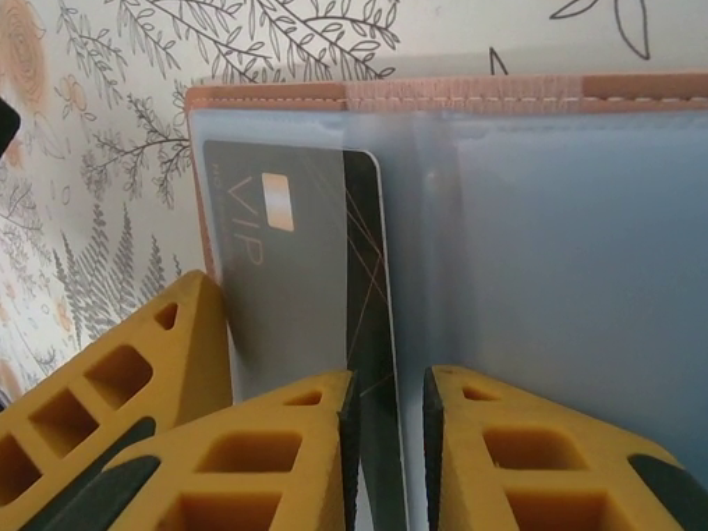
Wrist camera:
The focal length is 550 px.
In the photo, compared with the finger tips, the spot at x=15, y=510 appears lower.
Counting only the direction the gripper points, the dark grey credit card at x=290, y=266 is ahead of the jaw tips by 2.8 centimetres.
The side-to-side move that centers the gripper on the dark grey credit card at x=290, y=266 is 2.1 centimetres left.
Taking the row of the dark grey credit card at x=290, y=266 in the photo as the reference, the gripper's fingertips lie below it.
